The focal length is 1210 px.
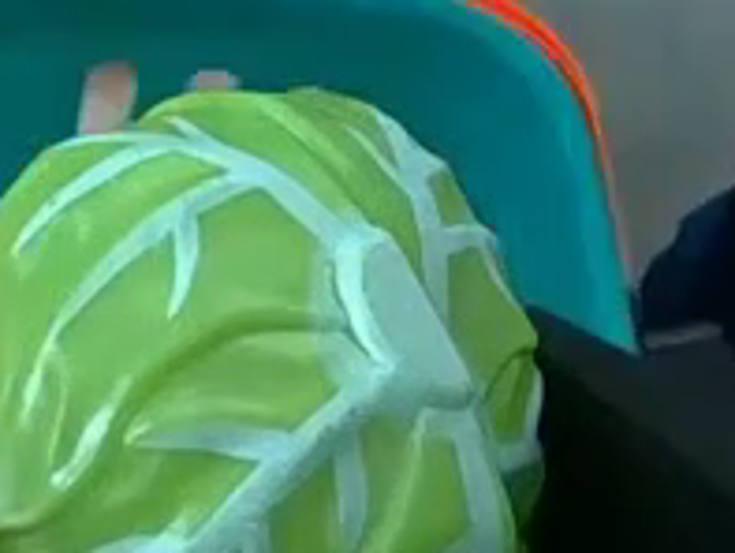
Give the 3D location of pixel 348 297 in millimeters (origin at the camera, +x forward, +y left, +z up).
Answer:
(72, 1, -1)

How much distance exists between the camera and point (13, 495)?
2.65 inches

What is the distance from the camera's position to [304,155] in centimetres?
8.0

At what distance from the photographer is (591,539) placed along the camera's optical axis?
0.305 feet

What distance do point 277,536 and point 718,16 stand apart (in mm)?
1668

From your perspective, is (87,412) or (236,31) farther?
(236,31)

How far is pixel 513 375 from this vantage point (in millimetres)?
92

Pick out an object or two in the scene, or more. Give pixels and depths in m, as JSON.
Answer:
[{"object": "pale lime-green toy cabbage ball", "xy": [229, 446], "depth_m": 0.067}]

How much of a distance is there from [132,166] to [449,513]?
29 mm

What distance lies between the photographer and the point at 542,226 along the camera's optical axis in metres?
0.292

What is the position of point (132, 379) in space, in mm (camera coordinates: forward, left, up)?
(68, 13, -6)

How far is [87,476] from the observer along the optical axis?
66 millimetres

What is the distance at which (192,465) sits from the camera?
0.067m

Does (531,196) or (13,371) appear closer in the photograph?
(13,371)

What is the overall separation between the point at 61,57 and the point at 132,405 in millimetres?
246

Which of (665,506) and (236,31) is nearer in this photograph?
(665,506)

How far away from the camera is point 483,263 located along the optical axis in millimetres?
84

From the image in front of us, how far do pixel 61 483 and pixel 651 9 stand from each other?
63.82 inches
